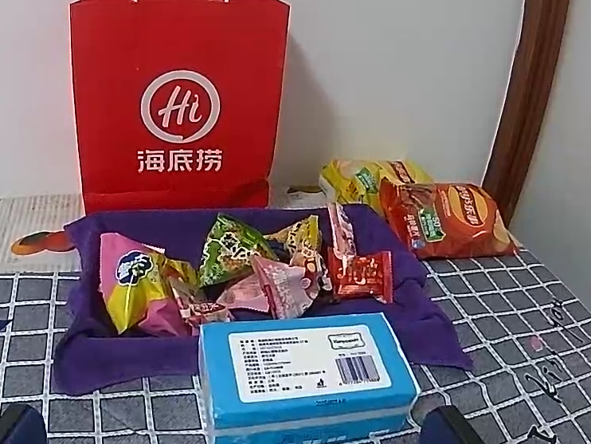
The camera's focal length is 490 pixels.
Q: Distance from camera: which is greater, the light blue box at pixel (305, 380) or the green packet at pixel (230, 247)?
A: The green packet
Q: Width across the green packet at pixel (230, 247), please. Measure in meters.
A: 0.062 metres
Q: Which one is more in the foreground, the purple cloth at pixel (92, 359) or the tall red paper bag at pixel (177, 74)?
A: The purple cloth
